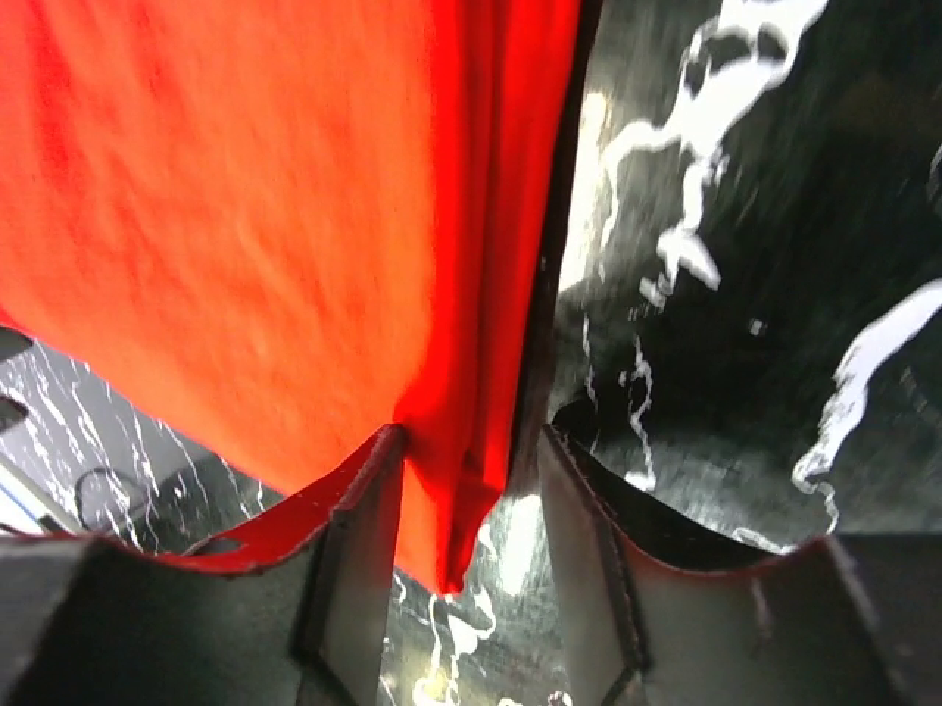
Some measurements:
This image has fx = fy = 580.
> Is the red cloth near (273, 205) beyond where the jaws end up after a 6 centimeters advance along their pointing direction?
No
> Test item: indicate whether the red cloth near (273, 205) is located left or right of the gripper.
Easy: left.
